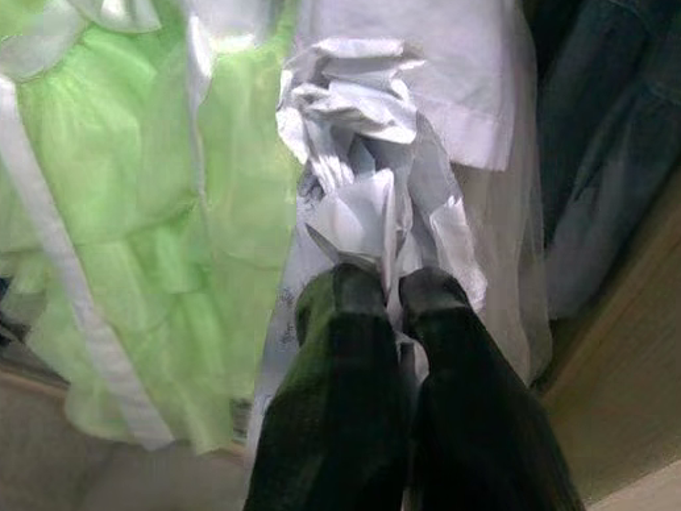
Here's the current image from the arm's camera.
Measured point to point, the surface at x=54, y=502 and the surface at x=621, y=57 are 96.5 centimeters apart.
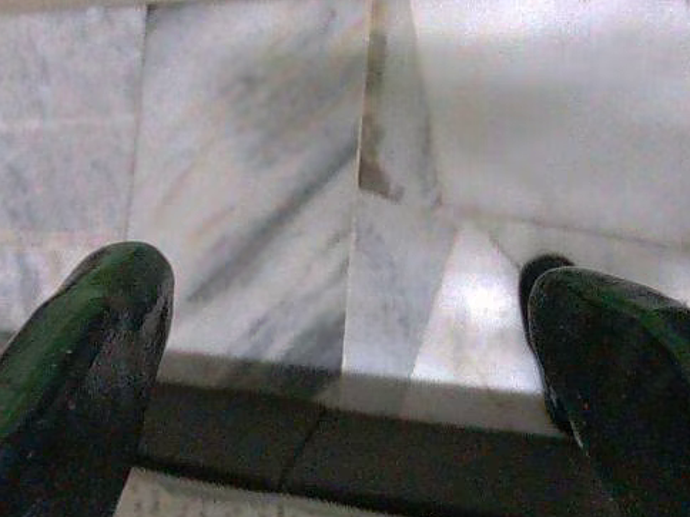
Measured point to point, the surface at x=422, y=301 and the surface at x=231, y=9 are 42.2 centimeters apart.
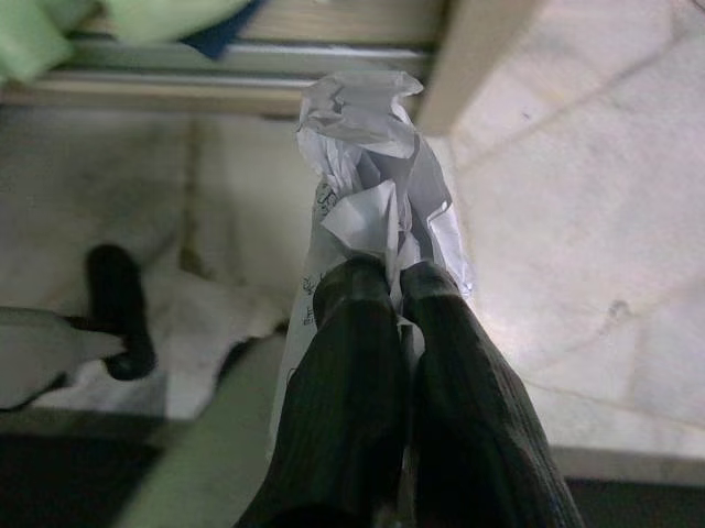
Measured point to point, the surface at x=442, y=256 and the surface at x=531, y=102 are 61.4 centimeters apart.
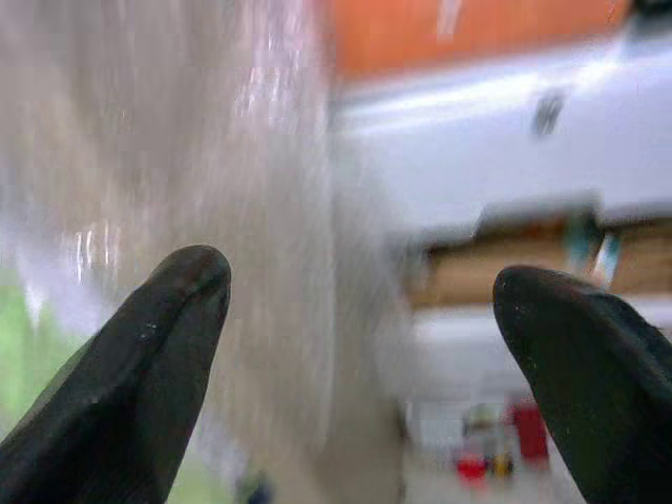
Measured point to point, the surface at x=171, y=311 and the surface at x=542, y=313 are 6.8 centimeters apart.
